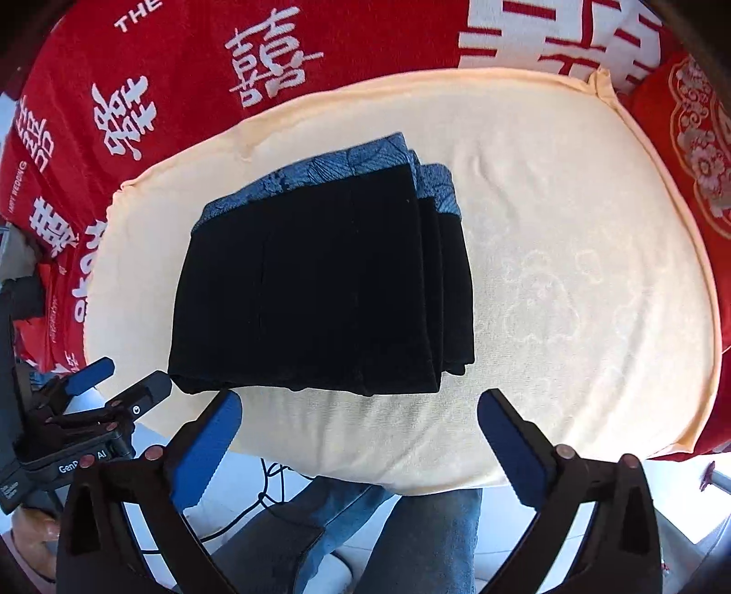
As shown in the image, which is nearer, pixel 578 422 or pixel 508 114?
pixel 578 422

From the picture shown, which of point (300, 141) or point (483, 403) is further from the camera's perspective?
point (300, 141)

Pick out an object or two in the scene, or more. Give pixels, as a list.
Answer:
- thin black cable (274, 485)

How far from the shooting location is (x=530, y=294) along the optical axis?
0.198 meters

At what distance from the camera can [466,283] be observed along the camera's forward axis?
18.2cm

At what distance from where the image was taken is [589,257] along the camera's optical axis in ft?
0.596

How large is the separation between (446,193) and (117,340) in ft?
1.857

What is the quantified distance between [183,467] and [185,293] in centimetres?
23.3

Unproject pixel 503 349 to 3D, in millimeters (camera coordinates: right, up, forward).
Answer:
(115, -30, 199)

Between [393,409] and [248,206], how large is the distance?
21.8 cm

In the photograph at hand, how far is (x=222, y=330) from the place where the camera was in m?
0.214

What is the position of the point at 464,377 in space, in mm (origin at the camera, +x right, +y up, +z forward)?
(84, -51, 206)

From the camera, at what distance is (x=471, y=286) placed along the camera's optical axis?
7.26 inches

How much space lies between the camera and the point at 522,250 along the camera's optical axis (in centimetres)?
20.5

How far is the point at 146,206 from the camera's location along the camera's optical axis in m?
0.416

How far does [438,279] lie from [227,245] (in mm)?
184

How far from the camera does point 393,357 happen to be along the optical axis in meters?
0.157

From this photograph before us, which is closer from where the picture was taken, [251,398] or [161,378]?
[161,378]
